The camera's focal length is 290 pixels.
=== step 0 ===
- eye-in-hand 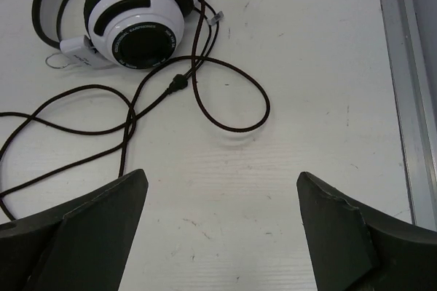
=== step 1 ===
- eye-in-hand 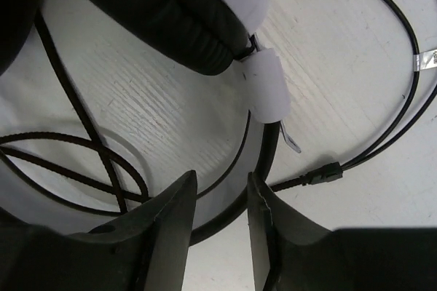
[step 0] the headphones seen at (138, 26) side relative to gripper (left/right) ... left
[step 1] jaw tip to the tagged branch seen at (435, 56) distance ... 149 millimetres
